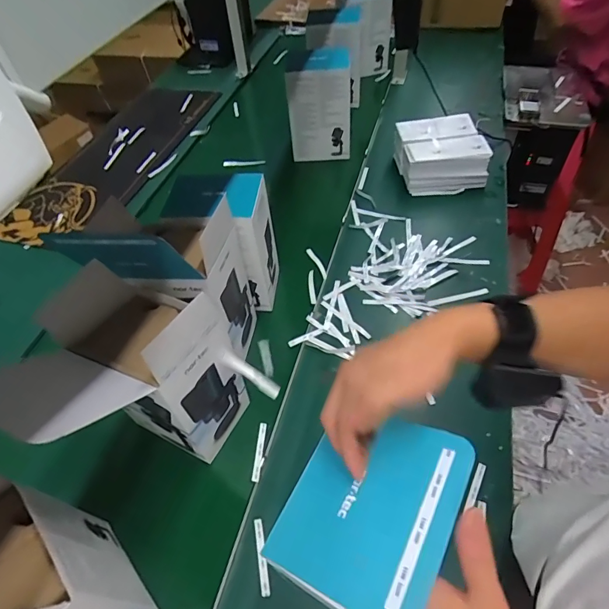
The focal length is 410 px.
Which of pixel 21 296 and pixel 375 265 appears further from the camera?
pixel 21 296

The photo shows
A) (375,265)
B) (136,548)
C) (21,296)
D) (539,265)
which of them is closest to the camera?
(136,548)

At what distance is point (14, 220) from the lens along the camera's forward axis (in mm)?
1035

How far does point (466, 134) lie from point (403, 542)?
918 millimetres

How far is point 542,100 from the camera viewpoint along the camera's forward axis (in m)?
1.09

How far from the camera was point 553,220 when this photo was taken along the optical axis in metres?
1.34

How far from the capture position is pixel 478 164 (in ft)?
3.05

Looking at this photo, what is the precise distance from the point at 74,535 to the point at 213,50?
1.52 m

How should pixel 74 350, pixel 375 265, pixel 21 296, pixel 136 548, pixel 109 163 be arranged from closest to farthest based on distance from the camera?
pixel 74 350, pixel 136 548, pixel 375 265, pixel 21 296, pixel 109 163

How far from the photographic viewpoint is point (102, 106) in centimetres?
247.0

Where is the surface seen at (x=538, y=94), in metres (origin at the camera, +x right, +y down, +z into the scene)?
(0.622, -0.559, 1.097)

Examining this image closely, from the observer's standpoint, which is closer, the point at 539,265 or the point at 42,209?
the point at 42,209

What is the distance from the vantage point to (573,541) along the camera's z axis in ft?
1.12

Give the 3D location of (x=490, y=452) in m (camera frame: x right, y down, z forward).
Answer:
(0.268, 0.214, 0.595)

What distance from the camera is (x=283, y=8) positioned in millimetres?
1812

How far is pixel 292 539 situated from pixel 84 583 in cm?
21.0

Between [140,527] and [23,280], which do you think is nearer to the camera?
[140,527]

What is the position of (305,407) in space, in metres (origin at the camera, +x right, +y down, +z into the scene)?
(0.002, 0.166, 0.663)

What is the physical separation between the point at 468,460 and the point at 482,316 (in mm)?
114

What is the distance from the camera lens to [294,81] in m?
0.94

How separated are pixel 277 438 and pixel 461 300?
0.42 metres

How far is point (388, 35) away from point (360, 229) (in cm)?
75.4

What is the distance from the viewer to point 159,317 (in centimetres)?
54.7
